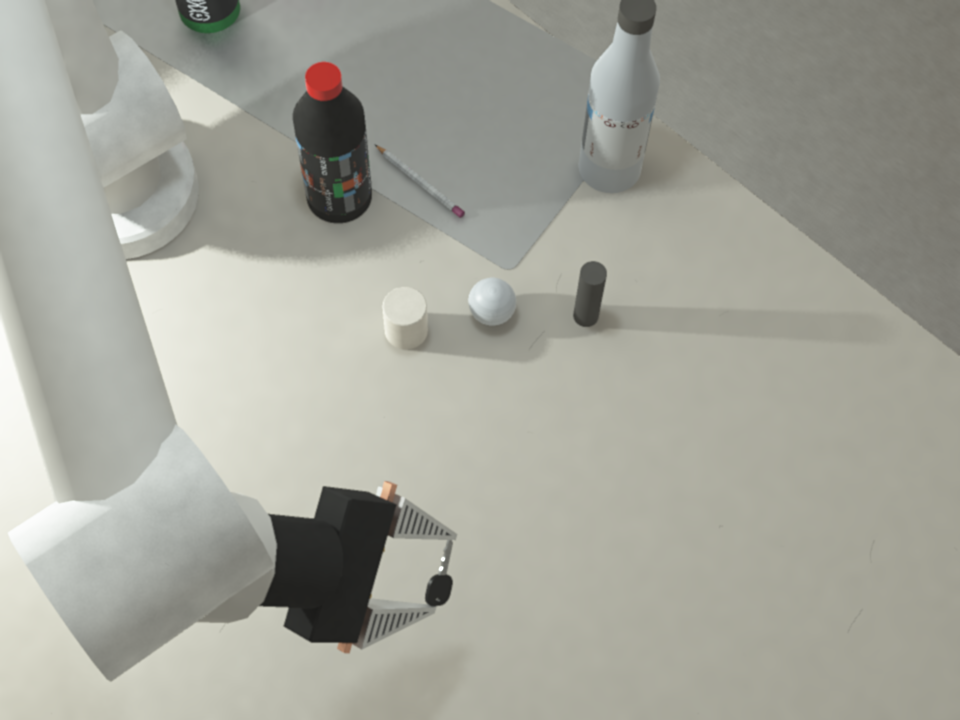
9 feet: is the cylinder @ (405,317) farther than that from the camera? True or false?
False.

Which one is closer to the lens, point (210,440) or the key @ (440,581), in this image?
The key @ (440,581) is closer to the camera.

If you measured straight from the key @ (440,581) to the ball @ (492,301) with a ruler, what would you get (feet)? Round it.
Roughly 1 foot.

Need the closer of point (626,421) and point (121,250) to the camera.
I'd say point (121,250).

How far is point (454,649) from where the picture was taken (feet)? Round it.
Point (454,649) sits about 4 feet away.

Tell me which of point (230,5) and point (305,504) is more distant from the lens.
It's point (230,5).

